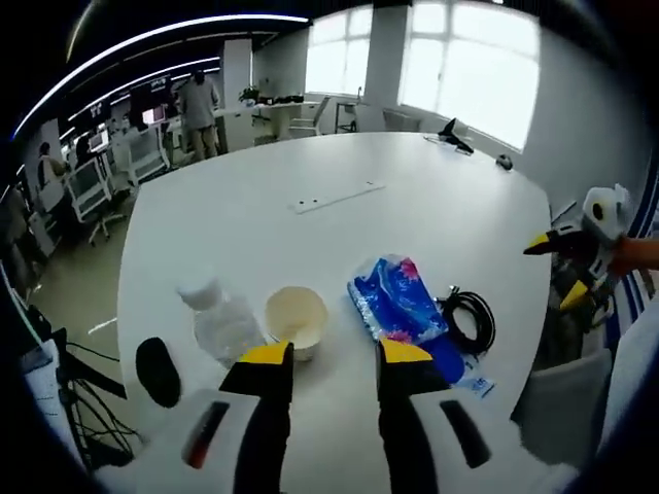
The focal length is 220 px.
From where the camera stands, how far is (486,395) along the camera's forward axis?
7.76 inches

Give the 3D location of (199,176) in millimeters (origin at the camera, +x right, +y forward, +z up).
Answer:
(-481, 631, 248)

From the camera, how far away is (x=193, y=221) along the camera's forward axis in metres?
0.439

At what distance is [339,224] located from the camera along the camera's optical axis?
461mm

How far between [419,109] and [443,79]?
55.4cm

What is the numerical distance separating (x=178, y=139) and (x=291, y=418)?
3371mm

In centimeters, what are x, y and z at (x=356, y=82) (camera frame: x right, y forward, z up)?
(36.1, 284.9, 272.4)

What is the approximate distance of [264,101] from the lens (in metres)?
2.792

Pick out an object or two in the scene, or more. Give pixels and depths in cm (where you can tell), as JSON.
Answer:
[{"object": "clear water bottle", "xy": [221, 321]}, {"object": "blue insole packet", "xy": [458, 368], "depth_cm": 22.7}, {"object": "blue tissue pack", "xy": [396, 298], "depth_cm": 28.4}, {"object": "white power strip", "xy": [338, 196], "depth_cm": 55.4}, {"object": "paper cup", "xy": [297, 319], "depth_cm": 24.8}, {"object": "coiled black cable", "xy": [469, 319]}]

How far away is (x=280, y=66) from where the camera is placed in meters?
3.928

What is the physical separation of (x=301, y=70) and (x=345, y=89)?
1.483m

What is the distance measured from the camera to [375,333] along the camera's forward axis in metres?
0.261

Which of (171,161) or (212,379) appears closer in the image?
(212,379)

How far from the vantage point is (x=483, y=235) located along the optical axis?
484 mm

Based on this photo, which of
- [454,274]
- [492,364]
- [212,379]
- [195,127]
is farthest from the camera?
[195,127]

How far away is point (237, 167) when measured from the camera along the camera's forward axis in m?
0.685

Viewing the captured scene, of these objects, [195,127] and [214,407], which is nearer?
[214,407]

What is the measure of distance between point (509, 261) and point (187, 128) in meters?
3.018
